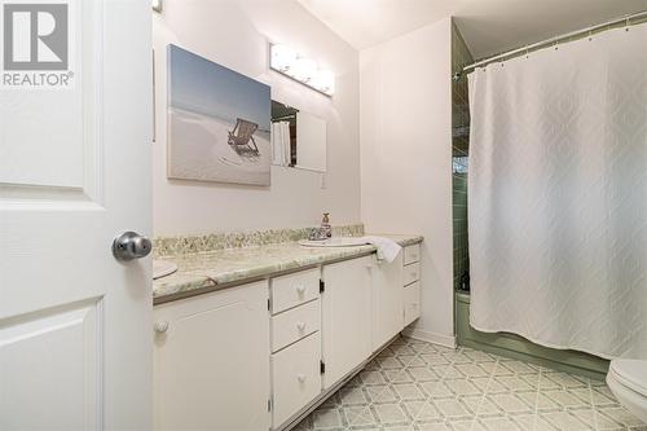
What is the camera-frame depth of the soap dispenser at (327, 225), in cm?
202.1
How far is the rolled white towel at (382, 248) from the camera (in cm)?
174.0
